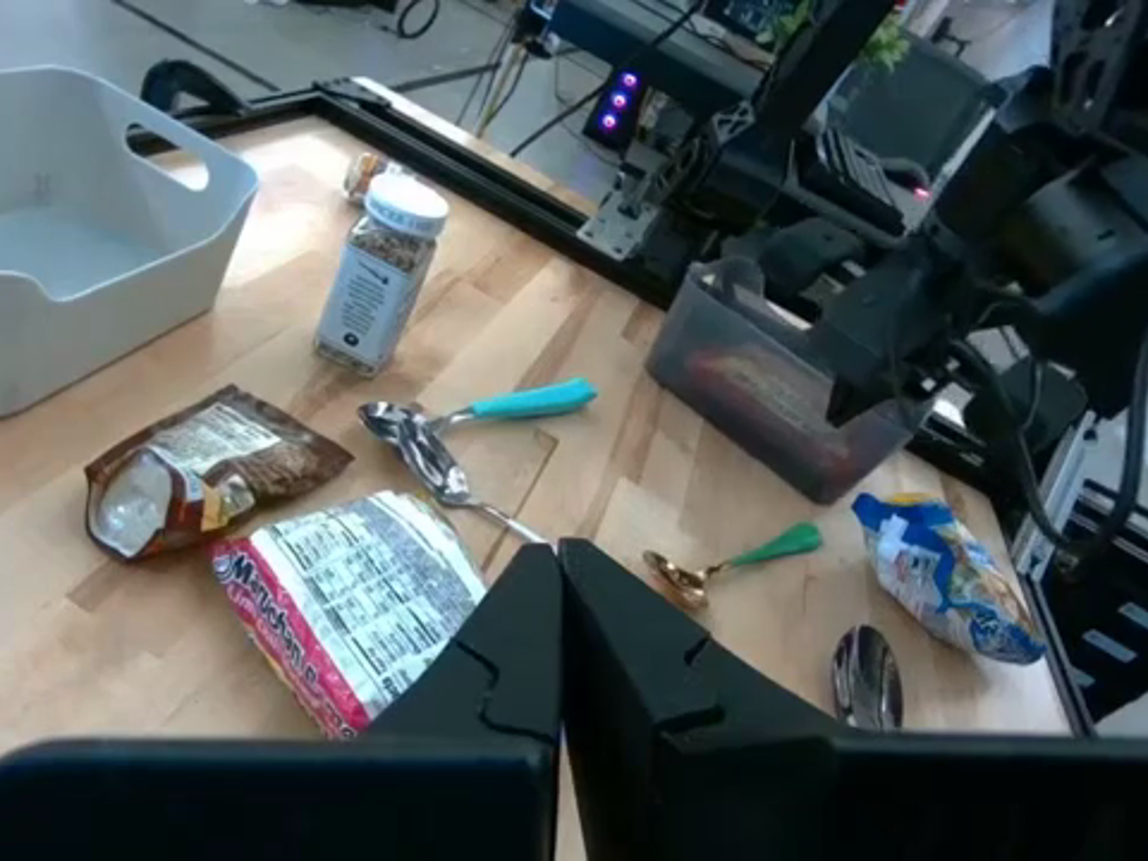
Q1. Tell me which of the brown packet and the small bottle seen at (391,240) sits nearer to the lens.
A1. the brown packet

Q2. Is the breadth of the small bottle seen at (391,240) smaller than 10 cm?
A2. yes

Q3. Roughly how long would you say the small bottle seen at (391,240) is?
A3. roughly 11.1 cm

